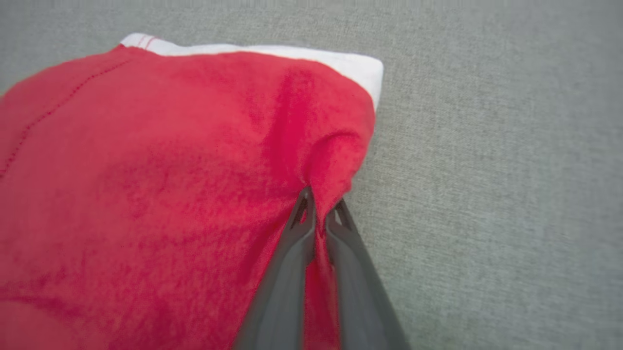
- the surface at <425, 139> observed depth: 12.7 cm
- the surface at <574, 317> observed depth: 9.8 cm
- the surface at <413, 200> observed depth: 11.6 cm
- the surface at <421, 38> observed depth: 15.3 cm
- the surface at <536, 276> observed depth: 10.4 cm
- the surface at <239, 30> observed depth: 16.0 cm
